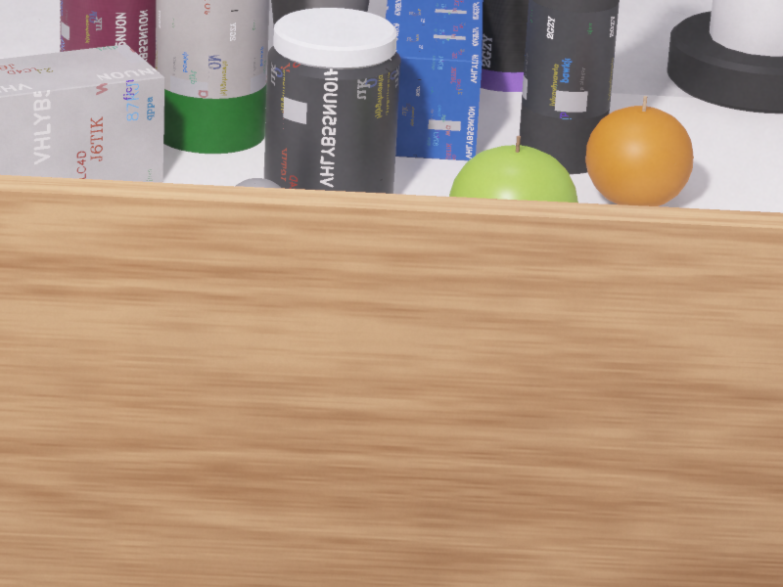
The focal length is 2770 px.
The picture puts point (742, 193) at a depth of 185 cm.
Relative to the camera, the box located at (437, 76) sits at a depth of 186 cm.
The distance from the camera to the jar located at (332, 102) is 174 cm.
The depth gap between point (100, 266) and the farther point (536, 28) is 50 cm.
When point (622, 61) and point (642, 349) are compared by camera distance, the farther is point (622, 61).
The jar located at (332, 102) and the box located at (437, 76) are 14 cm apart.
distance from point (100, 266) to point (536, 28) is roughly 58 cm
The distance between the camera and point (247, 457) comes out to 138 cm.
